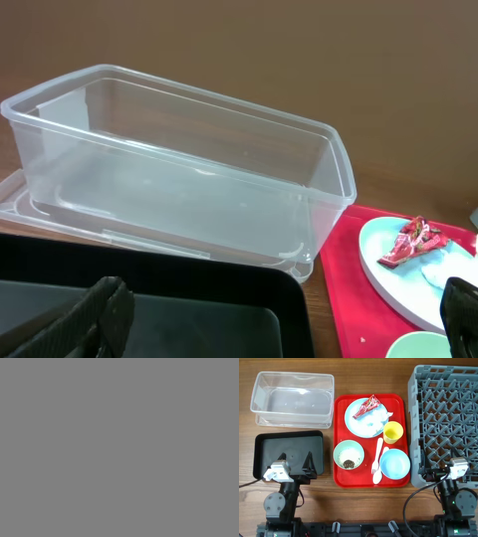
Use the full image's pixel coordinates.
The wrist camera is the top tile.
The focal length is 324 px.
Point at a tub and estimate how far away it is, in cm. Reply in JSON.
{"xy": [178, 164], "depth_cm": 26.7}
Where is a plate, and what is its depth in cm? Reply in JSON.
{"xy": [397, 273], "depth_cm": 38.3}
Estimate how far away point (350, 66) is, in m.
0.560
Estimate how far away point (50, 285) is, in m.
0.249
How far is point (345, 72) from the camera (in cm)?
56.5
